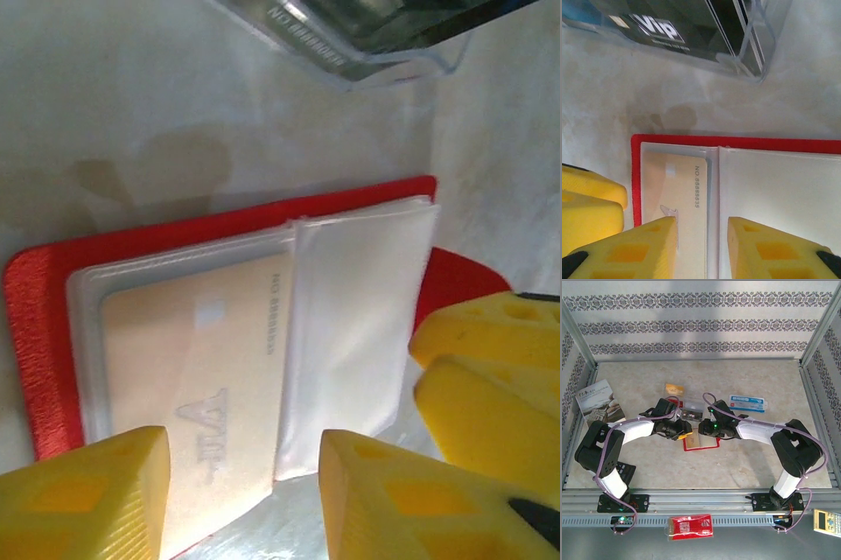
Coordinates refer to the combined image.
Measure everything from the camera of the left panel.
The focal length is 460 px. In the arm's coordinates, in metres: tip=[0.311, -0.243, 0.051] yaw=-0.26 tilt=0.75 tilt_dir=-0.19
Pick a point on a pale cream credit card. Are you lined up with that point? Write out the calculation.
Pale cream credit card: pixel (213, 373)
Going straight down, the gripper lands at: (169, 391)
Gap right in the image ≈ 0.013 m
Gap up in the image ≈ 0.000 m
Image right, in the arm's axes = (cos(yaw), sin(yaw)) = (cos(-0.26), sin(-0.26)) = (0.966, -0.257)
Image up, in the arm's axes = (-sin(yaw), cos(yaw)) = (0.257, 0.966)
Move = gap right · image right + gap up · image up = 0.013 · (0.966, -0.257) + 0.000 · (0.257, 0.966) = (0.013, -0.003) m
Goal = tip + move = (0.311, -0.243) + (0.013, -0.003) = (0.324, -0.246) m
Distance to move = √(0.013² + (-0.003)²) = 0.013 m
Lined up (within 0.02 m)? 0.013 < 0.02, so yes
